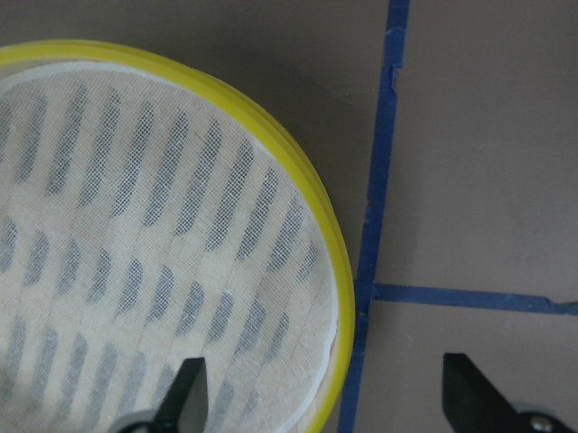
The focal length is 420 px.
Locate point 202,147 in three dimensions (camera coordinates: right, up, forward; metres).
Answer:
(-0.041, 0.032, 0.194)

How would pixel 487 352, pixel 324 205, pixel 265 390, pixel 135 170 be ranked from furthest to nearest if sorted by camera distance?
pixel 487 352 → pixel 265 390 → pixel 135 170 → pixel 324 205

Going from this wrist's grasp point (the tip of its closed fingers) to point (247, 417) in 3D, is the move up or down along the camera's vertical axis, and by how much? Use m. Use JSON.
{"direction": "down", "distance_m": 0.049}

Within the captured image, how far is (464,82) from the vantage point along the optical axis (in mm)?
208

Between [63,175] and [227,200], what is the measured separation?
7.9 cm

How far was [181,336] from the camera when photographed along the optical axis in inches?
8.57

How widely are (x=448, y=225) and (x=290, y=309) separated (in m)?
0.095

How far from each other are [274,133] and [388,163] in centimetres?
7.8

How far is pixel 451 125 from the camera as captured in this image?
0.696 feet

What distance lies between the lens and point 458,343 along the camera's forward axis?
23.9 centimetres

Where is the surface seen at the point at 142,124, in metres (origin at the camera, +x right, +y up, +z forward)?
(-0.068, 0.042, 0.192)

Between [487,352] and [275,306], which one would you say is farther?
[487,352]

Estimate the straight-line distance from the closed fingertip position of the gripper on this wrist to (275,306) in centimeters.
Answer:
5.5

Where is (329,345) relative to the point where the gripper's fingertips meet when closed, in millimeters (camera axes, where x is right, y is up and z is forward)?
(7, -5, 42)

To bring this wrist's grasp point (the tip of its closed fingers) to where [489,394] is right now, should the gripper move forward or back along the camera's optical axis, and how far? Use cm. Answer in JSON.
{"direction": "back", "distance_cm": 4.3}

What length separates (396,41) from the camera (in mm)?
203

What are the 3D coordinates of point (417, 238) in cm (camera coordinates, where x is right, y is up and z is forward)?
(6.8, -1.2, 22.6)

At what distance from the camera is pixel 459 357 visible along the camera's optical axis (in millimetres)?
141

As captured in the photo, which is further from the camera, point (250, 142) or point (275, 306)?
point (275, 306)

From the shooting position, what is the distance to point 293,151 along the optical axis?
168 mm

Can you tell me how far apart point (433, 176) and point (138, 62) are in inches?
5.90

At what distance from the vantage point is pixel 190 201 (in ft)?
0.662

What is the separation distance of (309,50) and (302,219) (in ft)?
0.273

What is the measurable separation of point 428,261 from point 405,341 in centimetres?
4.9

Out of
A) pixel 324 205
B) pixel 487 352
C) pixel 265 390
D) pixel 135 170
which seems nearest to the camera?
pixel 324 205

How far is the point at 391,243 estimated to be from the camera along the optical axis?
22.7 cm
